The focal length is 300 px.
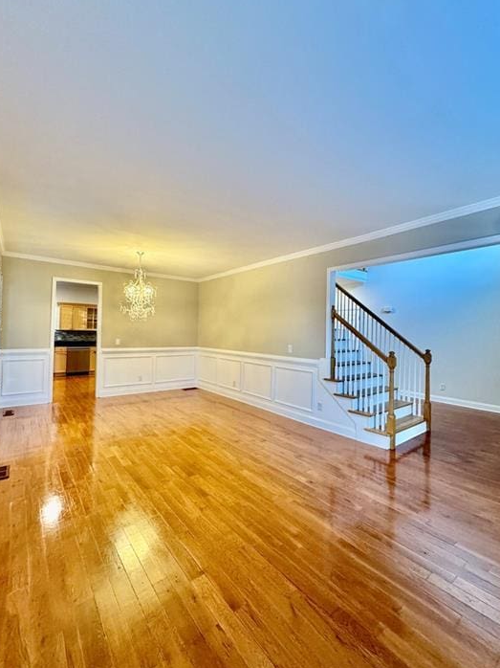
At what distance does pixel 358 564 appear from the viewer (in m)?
1.87

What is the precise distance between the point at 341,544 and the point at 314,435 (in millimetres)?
2156

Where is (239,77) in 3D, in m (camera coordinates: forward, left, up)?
(1.50, 0.05, 1.31)

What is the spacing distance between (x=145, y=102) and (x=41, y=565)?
2.75 metres

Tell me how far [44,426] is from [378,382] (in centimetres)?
502

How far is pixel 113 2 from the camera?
1154 millimetres

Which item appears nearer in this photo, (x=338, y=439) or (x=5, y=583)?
(x=5, y=583)

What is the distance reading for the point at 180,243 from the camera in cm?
442

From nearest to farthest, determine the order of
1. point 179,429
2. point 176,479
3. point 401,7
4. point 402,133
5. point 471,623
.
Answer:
point 401,7 → point 471,623 → point 402,133 → point 176,479 → point 179,429

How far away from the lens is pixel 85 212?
3.35 metres

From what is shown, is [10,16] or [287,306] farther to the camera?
[287,306]

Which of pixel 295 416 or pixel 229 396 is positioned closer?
pixel 295 416

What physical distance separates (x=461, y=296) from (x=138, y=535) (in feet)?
21.7

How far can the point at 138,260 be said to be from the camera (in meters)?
5.59

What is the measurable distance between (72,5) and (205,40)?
53cm

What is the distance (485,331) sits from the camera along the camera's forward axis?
18.6ft

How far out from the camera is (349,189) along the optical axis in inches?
107

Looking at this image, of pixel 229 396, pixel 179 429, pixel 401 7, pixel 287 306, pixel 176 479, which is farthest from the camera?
pixel 229 396

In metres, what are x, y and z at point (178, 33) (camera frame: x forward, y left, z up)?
(1.28, 0.31, 1.30)

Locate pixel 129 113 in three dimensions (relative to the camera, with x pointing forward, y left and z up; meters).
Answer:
(1.77, 0.72, 1.32)

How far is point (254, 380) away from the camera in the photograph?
5.78 m

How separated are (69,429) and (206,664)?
12.2ft

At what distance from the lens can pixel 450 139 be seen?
1966 millimetres
